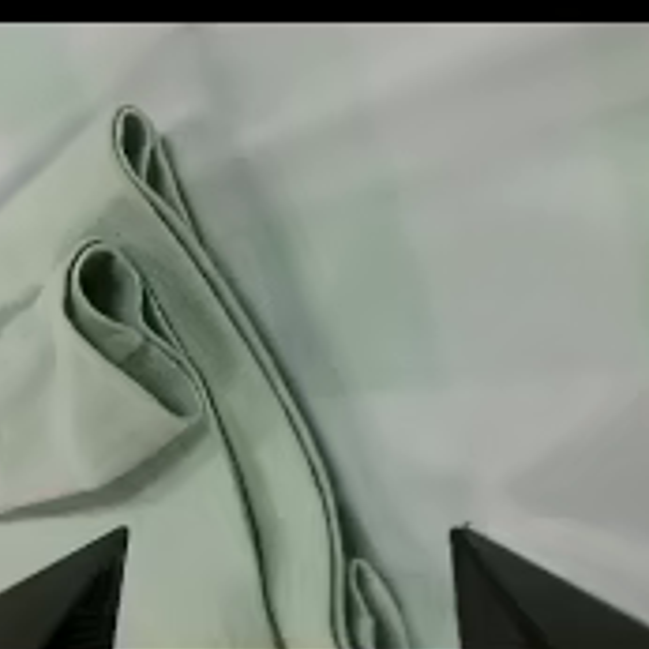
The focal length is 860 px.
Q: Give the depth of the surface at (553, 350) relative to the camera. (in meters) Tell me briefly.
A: Along the camera's viewing axis, the surface at (553, 350) is 0.156 m out.
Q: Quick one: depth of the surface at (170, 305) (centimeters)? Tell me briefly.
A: Relative to the camera, the surface at (170, 305) sits at a depth of 20.7 cm.
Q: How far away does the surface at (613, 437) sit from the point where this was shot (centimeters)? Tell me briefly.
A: In this image, the depth of the surface at (613, 437) is roughly 15.3 cm.
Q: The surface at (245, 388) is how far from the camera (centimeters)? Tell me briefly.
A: The distance from the camera to the surface at (245, 388) is 20.5 cm.
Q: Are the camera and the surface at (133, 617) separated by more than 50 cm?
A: no
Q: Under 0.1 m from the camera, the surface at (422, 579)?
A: no
